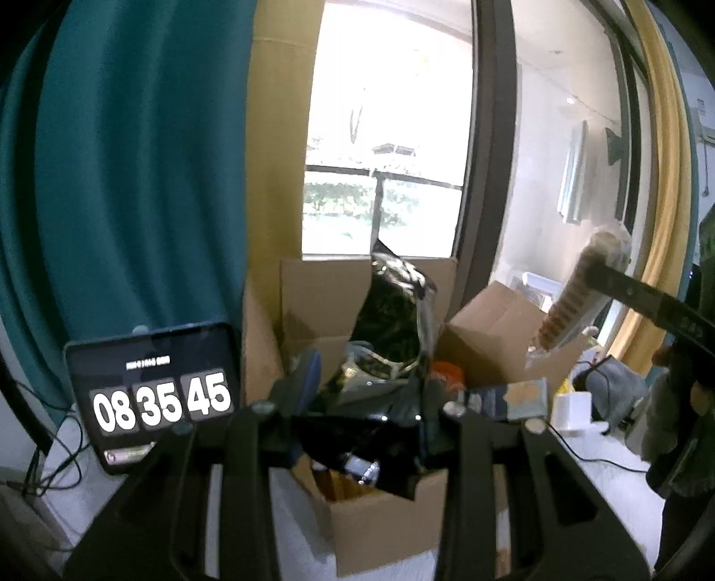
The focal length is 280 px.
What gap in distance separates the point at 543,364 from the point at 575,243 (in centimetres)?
183.8

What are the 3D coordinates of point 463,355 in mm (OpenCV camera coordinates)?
(170, 101, 399)

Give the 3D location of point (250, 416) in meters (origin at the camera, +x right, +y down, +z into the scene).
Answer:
(-0.032, 0.038, 0.073)

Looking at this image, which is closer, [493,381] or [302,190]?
[302,190]

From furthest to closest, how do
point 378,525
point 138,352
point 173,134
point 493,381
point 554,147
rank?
point 554,147 → point 493,381 → point 138,352 → point 173,134 → point 378,525

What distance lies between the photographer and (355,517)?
0.155m

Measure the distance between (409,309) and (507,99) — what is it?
0.508 m

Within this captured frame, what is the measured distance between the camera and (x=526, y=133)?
5.463ft

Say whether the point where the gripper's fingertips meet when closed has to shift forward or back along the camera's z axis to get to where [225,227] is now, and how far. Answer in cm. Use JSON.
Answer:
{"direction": "forward", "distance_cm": 9.6}

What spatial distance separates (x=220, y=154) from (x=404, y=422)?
23.2 centimetres

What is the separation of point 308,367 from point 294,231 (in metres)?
0.229

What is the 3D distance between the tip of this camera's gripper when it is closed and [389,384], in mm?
39

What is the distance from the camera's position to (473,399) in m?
0.294

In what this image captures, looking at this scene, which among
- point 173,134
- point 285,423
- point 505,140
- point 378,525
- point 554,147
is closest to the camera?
point 285,423

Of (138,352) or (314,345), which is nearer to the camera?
(138,352)

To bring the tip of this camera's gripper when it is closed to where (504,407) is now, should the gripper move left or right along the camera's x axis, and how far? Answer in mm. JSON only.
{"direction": "right", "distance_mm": 173}

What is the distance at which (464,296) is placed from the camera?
0.511 metres

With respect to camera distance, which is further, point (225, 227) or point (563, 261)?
point (563, 261)

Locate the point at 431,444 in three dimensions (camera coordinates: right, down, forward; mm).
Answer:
(22, 44, 69)

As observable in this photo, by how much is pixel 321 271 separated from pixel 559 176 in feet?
7.129

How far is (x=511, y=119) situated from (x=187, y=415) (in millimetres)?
695

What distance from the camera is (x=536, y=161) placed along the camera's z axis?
1690 mm

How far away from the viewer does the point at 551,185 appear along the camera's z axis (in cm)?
164.2

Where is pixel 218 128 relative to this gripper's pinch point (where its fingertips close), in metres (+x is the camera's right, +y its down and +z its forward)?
(-0.113, -0.170, 0.048)

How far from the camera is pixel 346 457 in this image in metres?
0.080

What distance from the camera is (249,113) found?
19.8cm

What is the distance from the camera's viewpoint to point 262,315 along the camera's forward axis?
0.277 metres
